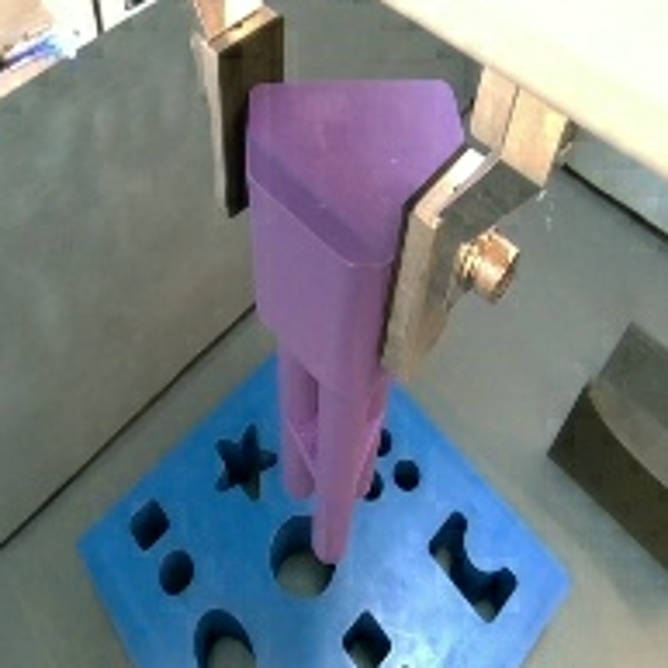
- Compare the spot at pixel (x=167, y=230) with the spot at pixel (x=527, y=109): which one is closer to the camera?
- The spot at pixel (x=527, y=109)
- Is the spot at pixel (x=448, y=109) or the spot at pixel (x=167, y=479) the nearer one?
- The spot at pixel (x=448, y=109)
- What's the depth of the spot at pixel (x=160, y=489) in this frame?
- Around 364 mm
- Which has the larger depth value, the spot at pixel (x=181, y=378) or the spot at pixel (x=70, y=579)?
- The spot at pixel (x=181, y=378)
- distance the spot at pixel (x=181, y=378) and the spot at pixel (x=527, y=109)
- Around 409 mm
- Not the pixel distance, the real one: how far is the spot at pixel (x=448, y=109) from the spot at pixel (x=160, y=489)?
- Around 288 mm
